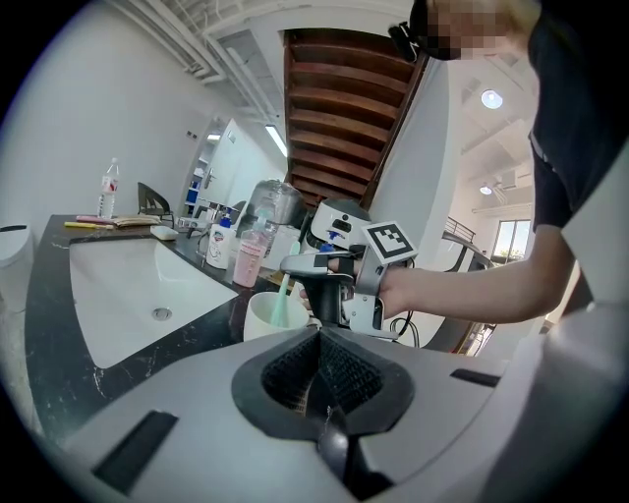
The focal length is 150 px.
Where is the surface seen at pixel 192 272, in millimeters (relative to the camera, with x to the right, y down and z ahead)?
(-317, 52, 315)

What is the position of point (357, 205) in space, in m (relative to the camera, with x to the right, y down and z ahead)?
(0.377, -0.425, 1.283)

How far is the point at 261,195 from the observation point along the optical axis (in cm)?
139.0

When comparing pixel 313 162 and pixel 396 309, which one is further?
pixel 313 162

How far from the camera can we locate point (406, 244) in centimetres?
18.2

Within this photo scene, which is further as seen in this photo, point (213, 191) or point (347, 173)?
point (213, 191)

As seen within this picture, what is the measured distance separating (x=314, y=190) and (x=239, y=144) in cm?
172.6

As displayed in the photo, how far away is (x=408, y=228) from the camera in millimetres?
713

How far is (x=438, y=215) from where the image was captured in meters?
0.526

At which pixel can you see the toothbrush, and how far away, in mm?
(280, 302), 200 mm

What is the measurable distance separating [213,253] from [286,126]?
6.339 ft

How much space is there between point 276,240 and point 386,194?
124.9 cm

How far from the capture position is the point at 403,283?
0.560ft

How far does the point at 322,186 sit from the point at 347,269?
7.785ft

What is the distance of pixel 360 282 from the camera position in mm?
169

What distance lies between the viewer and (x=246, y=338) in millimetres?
157

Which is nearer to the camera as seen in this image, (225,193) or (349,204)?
(349,204)

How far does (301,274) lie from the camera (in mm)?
202
